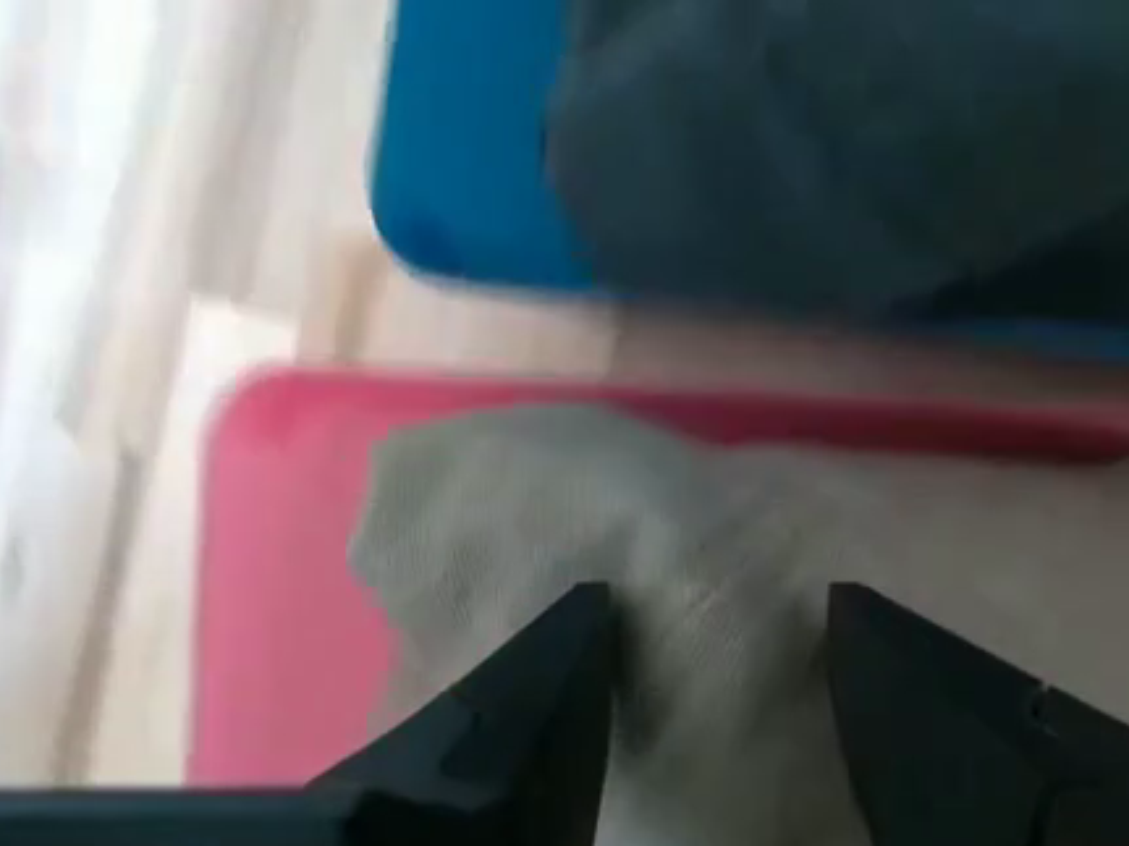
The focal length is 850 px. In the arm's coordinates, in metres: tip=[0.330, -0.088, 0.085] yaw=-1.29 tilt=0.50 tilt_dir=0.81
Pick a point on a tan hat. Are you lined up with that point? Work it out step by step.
Tan hat: pixel (719, 527)
Where the gripper would land: (733, 622)
Gap right in the picture: about -0.003 m
Gap up in the picture: about 0.013 m
Picture right, in the arm's axes = (cos(yaw), sin(yaw)) = (cos(-1.29), sin(-1.29)) = (0.277, -0.961)
Picture up, in the arm's axes = (-sin(yaw), cos(yaw)) = (0.961, 0.277)
Move = gap right * picture right + gap up * picture up = -0.003 * (0.277, -0.961) + 0.013 * (0.961, 0.277) = (0.012, 0.006) m
New position = tip + move = (0.330, -0.088) + (0.012, 0.006) = (0.342, -0.082) m
Length of the move = sqrt(0.012^2 + 0.006^2) = 0.013 m
Lined up (within 0.02 m)? 0.013 < 0.02, so yes
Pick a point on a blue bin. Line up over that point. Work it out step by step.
Blue bin: pixel (459, 158)
Where the gripper would land: (733, 622)
Gap right in the picture: about -0.061 m
Gap up in the picture: about 0.089 m
Picture right, in the arm's axes = (cos(yaw), sin(yaw)) = (cos(-1.29), sin(-1.29)) = (0.277, -0.961)
Picture up, in the arm's axes = (-sin(yaw), cos(yaw)) = (0.961, 0.277)
Move = gap right * picture right + gap up * picture up = -0.061 * (0.277, -0.961) + 0.089 * (0.961, 0.277) = (0.069, 0.083) m
New position = tip + move = (0.330, -0.088) + (0.069, 0.083) = (0.399, -0.005) m
Length of the move = sqrt(0.069^2 + 0.083^2) = 0.108 m
Lined up to begin with (within 0.02 m)? 0.108 >= 0.02, so no
